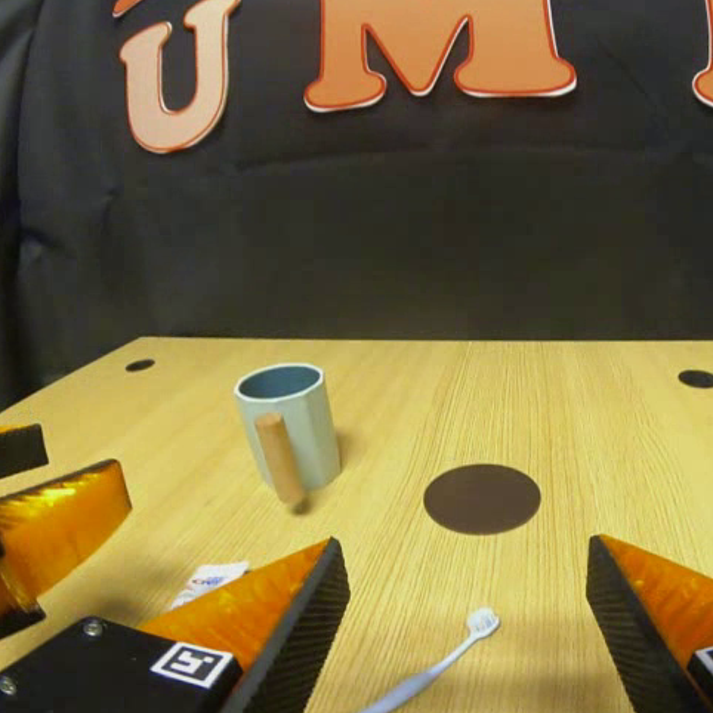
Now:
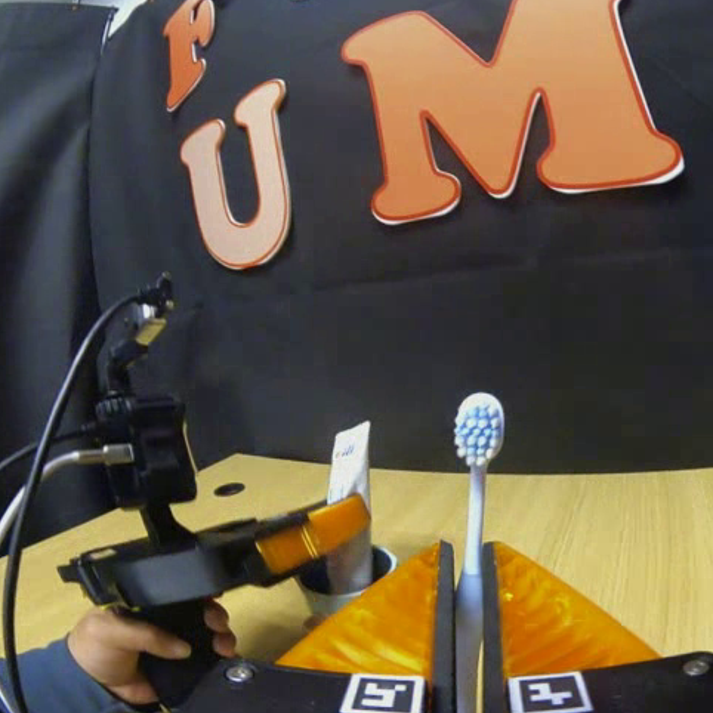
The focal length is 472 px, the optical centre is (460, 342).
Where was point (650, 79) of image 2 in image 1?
[562, 18]
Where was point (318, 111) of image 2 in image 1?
[268, 18]
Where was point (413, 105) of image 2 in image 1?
[357, 18]
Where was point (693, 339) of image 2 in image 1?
[567, 226]
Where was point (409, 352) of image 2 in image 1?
[316, 228]
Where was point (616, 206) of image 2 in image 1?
[515, 110]
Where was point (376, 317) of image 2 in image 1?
[290, 195]
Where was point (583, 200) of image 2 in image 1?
[488, 103]
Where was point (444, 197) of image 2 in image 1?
[370, 91]
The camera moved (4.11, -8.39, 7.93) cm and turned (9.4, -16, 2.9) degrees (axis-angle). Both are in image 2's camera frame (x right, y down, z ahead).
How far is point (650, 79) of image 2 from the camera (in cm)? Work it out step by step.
In image 1: (562, 18)
Lens distortion: too large to triangulate
Estimated depth ≈ 39.1 cm
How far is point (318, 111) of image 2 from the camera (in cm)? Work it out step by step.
In image 1: (268, 18)
Lens distortion: too large to triangulate
Estimated depth ≈ 55.7 cm
